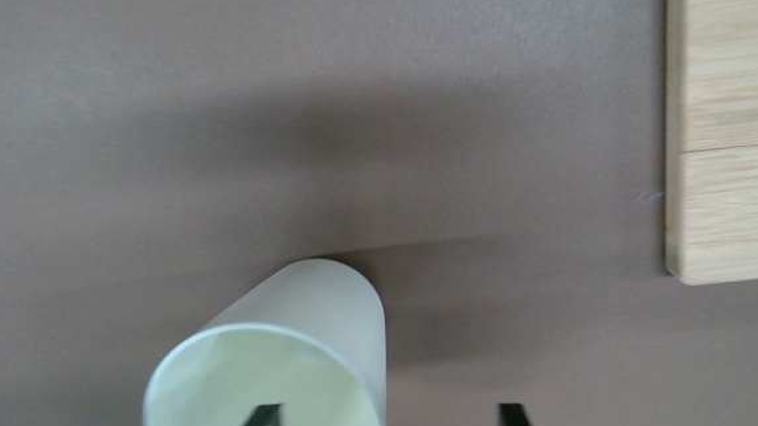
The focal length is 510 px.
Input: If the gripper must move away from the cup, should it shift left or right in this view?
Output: Right.
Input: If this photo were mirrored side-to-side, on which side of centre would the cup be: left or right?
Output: Right.
